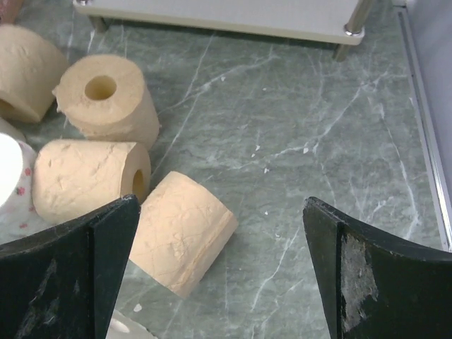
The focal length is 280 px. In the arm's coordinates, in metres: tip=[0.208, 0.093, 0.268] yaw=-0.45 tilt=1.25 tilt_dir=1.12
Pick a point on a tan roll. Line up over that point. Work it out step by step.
Tan roll: pixel (180, 229)
Where the gripper would land: (230, 245)
Offset right in the image ~ -0.052 m
Offset up in the image ~ 0.006 m
Image right, in the arm's axes = (cos(yaw), sin(yaw)) = (cos(-0.45), sin(-0.45)) = (0.900, -0.435)
Image up, in the arm's axes = (-sin(yaw), cos(yaw)) = (0.435, 0.900)
Move = offset right * image right + offset up * image up = -0.052 * (0.900, -0.435) + 0.006 * (0.435, 0.900) = (-0.044, 0.028) m
Goal = tip + move = (0.208, 0.093) + (-0.044, 0.028) = (0.164, 0.121) m
Length of the move = sqrt((-0.044)**2 + 0.028**2) = 0.052 m
Already lined up (within 0.02 m)? 0.052 >= 0.02, so no
